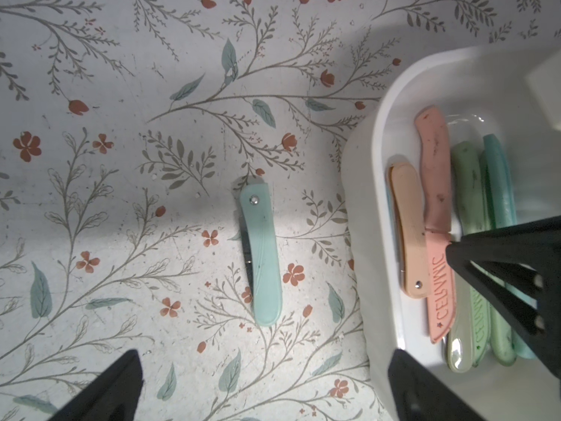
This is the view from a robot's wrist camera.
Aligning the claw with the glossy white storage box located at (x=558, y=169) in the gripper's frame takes 20.9 centimetres to the right and 3.7 centimetres up.
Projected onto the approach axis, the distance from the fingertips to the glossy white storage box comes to 11.2 centimetres.
